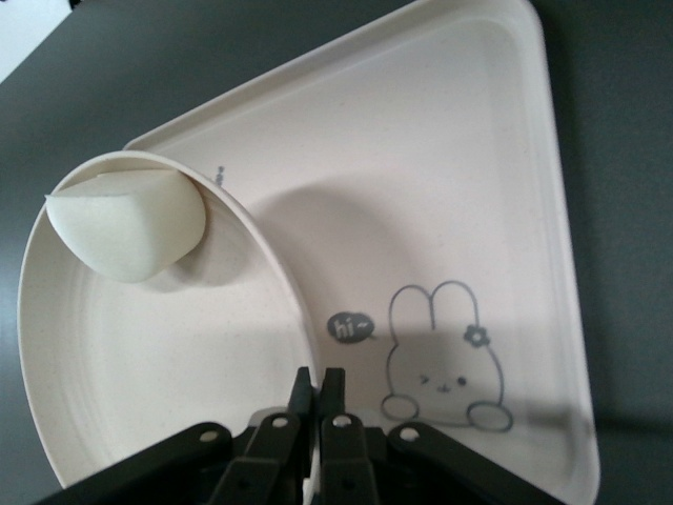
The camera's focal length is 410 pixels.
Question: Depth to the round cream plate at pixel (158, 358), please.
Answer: 20.3 centimetres

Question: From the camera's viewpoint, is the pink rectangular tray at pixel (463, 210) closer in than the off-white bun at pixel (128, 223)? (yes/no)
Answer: No

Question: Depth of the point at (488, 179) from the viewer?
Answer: 16.8 centimetres

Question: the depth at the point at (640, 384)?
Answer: 14.2 centimetres

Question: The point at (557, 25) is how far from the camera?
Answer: 15.7 centimetres

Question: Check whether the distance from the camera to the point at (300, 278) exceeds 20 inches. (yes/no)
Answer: No

